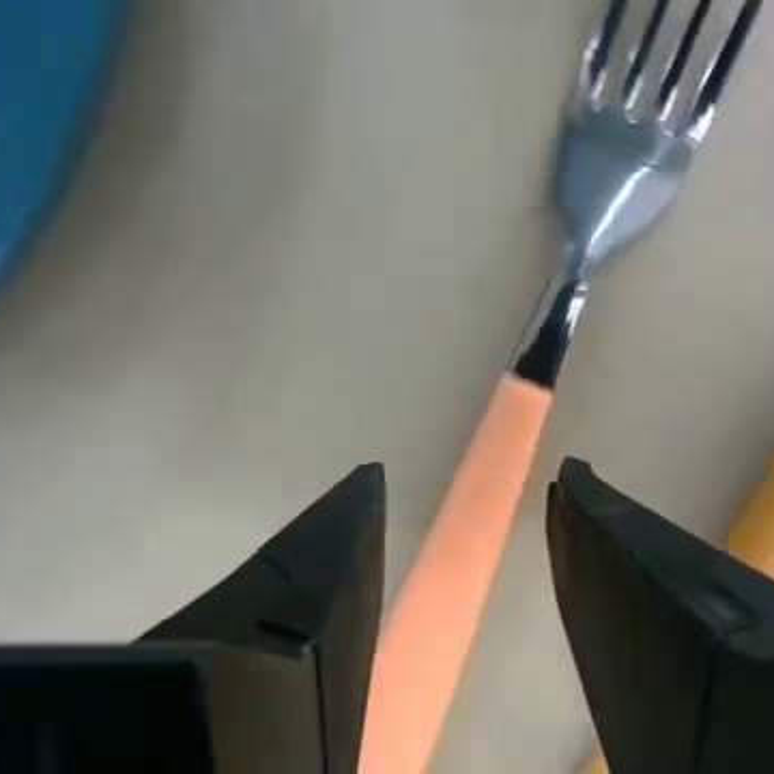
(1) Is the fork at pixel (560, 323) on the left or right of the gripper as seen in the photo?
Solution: right
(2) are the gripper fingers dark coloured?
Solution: Yes, they're black.
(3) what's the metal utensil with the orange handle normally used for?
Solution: It's a fork, used for picking up and eating food.
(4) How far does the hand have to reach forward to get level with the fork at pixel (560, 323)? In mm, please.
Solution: 28 mm
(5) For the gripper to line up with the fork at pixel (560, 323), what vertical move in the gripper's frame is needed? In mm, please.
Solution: 22 mm up
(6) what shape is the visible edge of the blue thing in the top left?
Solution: Its visible edge is a smooth outward curve.
